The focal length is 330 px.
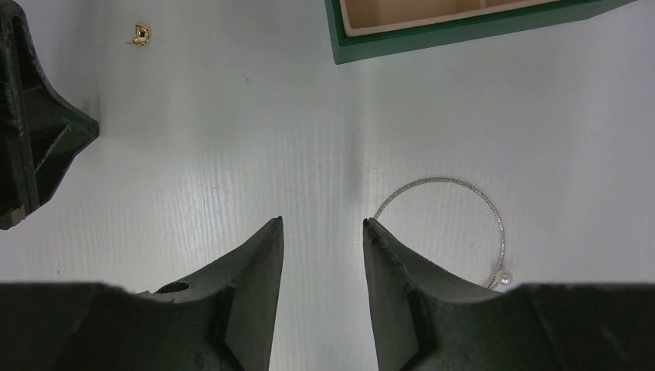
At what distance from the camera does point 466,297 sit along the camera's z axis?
2.62 inches

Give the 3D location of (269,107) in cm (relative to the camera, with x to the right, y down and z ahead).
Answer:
(-3.8, -5.4, 22.7)

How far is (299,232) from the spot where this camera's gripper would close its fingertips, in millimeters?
99

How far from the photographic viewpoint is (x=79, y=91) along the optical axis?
0.222 meters

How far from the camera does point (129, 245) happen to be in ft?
0.804

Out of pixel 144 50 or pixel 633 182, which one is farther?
pixel 633 182

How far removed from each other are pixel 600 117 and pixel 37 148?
1.144ft

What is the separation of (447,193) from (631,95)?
5.58 inches

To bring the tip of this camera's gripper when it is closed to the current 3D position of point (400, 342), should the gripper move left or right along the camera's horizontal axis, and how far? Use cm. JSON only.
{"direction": "right", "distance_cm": 1.8}

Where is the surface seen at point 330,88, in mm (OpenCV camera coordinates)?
(3, -66, 225)

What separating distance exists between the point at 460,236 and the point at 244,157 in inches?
6.62

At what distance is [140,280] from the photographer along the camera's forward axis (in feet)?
0.825

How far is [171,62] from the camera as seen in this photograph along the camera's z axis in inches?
8.65

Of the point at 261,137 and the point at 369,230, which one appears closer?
the point at 369,230

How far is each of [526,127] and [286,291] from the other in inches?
8.32

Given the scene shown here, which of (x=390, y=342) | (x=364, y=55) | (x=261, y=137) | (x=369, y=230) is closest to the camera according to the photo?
(x=390, y=342)

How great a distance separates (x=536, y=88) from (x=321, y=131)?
5.92 inches

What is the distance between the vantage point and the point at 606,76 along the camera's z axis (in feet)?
0.744

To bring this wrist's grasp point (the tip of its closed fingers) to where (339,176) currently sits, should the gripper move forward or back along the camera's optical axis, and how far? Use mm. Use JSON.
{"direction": "forward", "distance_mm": 88}

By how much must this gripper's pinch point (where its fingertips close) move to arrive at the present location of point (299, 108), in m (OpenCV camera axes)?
(-0.016, -0.070, 0.078)

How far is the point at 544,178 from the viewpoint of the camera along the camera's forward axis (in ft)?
0.789

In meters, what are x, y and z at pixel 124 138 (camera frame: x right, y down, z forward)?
(-0.139, -0.033, 0.229)

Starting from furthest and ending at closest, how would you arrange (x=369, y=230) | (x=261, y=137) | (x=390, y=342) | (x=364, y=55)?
(x=261, y=137)
(x=364, y=55)
(x=369, y=230)
(x=390, y=342)

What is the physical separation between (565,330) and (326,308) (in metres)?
0.242

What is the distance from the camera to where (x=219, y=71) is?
22.2cm

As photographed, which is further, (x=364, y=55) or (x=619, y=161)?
(x=619, y=161)

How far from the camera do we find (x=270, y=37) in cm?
21.8
